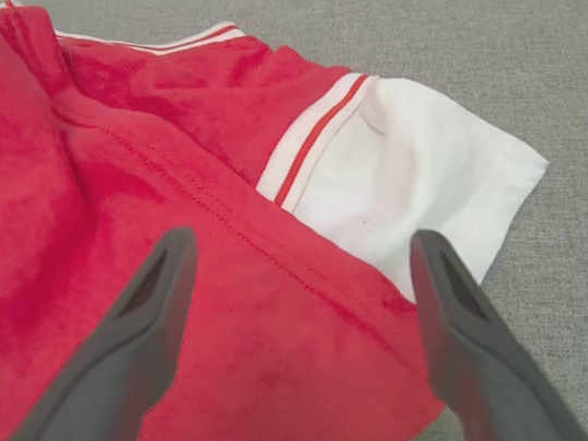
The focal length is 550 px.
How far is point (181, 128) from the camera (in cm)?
22.8
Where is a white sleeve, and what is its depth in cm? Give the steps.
Pixel: (415, 165)
Edge pixels: (322, 135), (502, 242)
Apparent size = sqrt((502 - 322)^2 + (242 - 135)^2) = 209 px
Actual size: about 7.9 cm
Distance = focal length * actual size / apparent size = 550 * 7.9 / 209 = 20.8 cm
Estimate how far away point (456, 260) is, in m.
0.10
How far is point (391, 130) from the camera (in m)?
0.21
